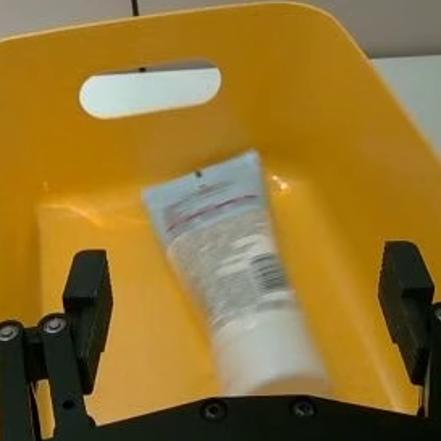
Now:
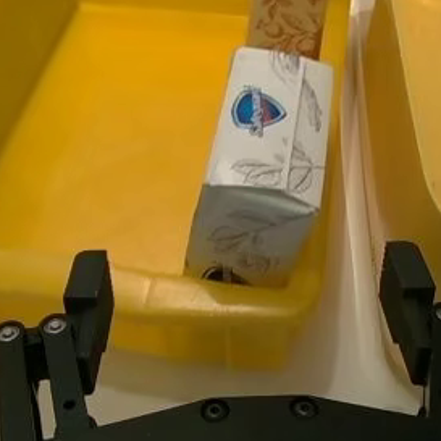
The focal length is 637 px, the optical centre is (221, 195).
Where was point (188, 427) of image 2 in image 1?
on the gripper
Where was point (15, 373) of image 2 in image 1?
on the gripper
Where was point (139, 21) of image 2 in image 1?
out of view
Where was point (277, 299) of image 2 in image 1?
out of view
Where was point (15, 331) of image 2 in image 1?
on the gripper
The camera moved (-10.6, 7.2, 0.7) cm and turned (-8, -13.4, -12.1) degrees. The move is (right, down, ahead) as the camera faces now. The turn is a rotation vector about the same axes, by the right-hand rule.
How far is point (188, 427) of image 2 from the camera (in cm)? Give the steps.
Same point in image 1: it moves with the camera, so can't triangulate
Depth ≈ 11.6 cm
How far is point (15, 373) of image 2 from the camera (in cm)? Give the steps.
Same point in image 1: it moves with the camera, so can't triangulate
Depth ≈ 14.4 cm
